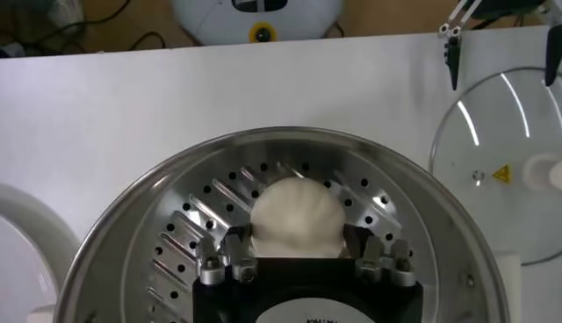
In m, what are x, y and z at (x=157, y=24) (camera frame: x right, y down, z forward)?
(-0.450, -0.499, 1.026)

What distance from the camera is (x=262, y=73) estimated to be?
401 mm

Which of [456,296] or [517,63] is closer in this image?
[456,296]

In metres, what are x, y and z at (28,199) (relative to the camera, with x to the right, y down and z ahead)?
(-0.333, 0.045, 0.376)

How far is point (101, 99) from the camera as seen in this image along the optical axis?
38.1 cm

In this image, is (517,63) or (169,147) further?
(517,63)

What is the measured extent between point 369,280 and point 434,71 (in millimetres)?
384

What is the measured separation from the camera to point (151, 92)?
0.387 meters

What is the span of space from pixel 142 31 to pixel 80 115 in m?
0.798

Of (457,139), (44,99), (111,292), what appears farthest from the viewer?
(457,139)

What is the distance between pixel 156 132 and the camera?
0.390m

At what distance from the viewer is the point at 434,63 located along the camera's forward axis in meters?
0.425

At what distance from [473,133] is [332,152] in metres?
0.306

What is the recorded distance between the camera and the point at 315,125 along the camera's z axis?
410 mm

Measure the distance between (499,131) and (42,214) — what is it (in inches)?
25.80

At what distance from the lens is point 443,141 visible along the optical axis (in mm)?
428

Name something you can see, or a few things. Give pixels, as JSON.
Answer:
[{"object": "cream-white baozi", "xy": [297, 218]}]

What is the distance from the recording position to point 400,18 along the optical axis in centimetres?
111.0
